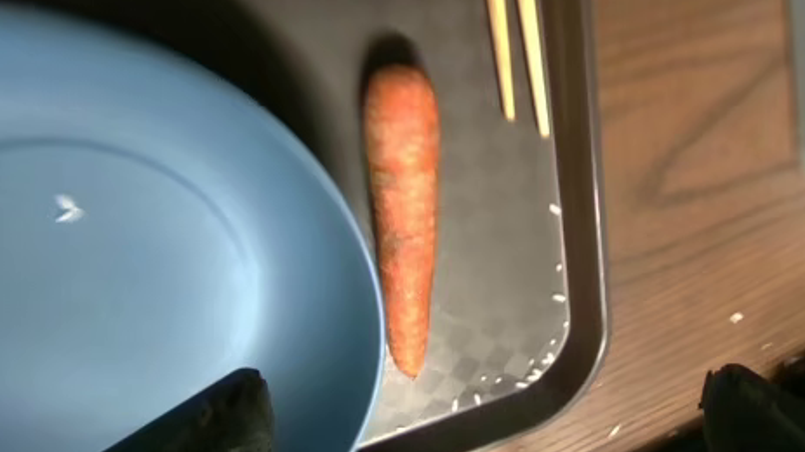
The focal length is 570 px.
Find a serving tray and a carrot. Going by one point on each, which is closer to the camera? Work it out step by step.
Serving tray: at (506, 301), depth ≈ 26.0 cm
Carrot: at (402, 214), depth ≈ 21.3 cm
Compare the depths: 21.3 < 26.0
Closer to the camera: carrot
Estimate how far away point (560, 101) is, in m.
0.237
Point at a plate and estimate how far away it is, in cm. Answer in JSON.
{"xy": [98, 266], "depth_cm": 19.5}
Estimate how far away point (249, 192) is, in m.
0.203
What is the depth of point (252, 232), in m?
0.209
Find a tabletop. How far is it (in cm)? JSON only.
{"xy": [687, 91], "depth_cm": 26.2}
